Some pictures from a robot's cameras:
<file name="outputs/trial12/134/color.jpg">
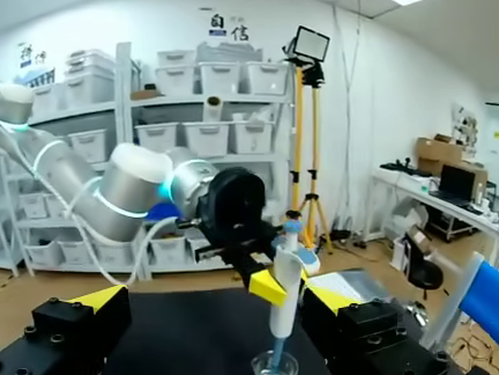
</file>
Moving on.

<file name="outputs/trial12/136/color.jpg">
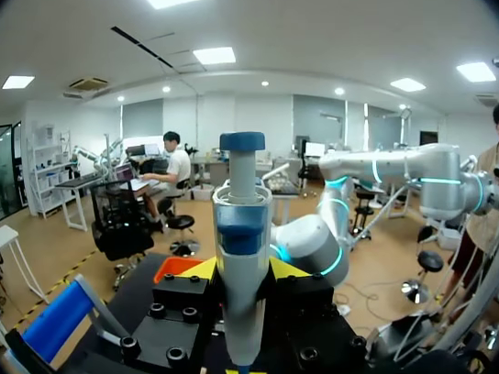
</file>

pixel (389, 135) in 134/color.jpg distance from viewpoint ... 2.56 metres.
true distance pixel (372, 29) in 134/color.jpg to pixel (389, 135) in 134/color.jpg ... 1.33 metres.
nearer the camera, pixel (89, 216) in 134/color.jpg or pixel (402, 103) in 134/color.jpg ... Pixel (89, 216) in 134/color.jpg.
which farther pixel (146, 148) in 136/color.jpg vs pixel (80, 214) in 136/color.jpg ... Pixel (146, 148) in 136/color.jpg.
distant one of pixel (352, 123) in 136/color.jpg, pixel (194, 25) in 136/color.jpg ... Pixel (352, 123) in 136/color.jpg.
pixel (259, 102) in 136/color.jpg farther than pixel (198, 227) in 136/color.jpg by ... 2.22 metres.
